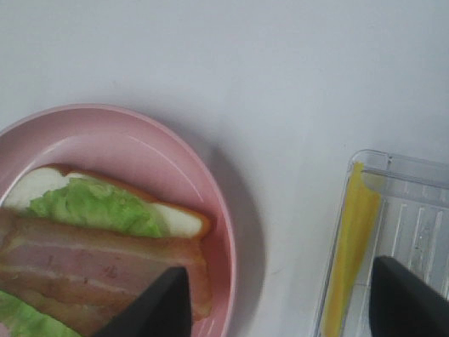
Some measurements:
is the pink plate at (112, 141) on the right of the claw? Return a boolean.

False

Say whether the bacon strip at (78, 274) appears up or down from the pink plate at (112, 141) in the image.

Down

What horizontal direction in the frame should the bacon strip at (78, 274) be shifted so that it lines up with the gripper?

Right

